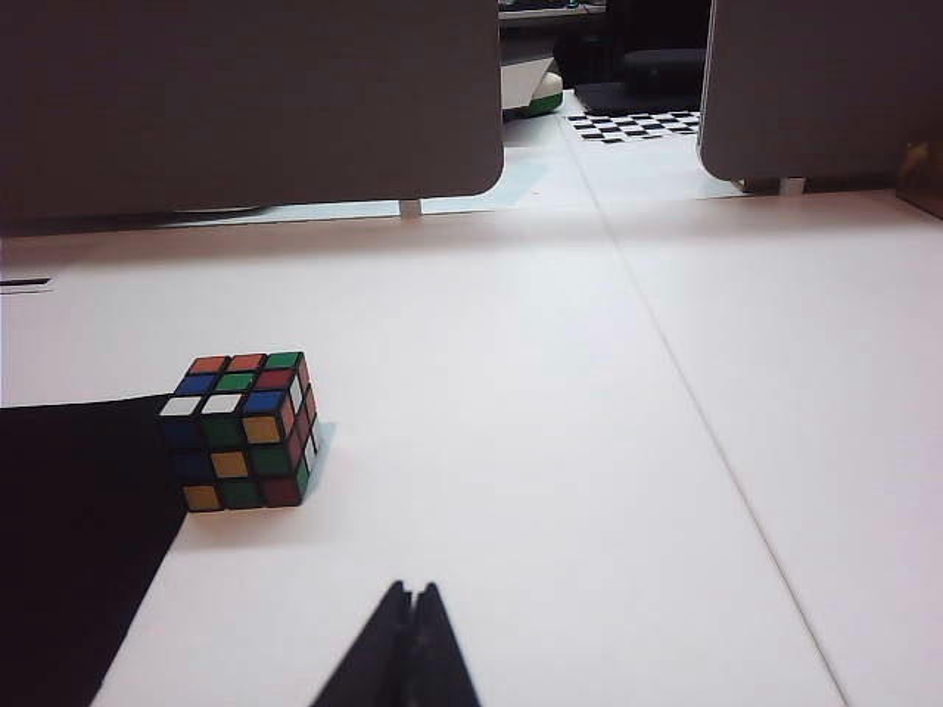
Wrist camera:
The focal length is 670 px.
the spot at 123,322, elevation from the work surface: 0 centimeters
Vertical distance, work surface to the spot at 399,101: 12 centimeters
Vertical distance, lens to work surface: 23 centimeters
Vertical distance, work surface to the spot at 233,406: 6 centimeters
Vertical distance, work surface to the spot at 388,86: 13 centimeters
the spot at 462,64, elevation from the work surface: 15 centimeters
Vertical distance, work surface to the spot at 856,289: 0 centimeters
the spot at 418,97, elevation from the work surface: 12 centimeters
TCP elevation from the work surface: 15 centimeters
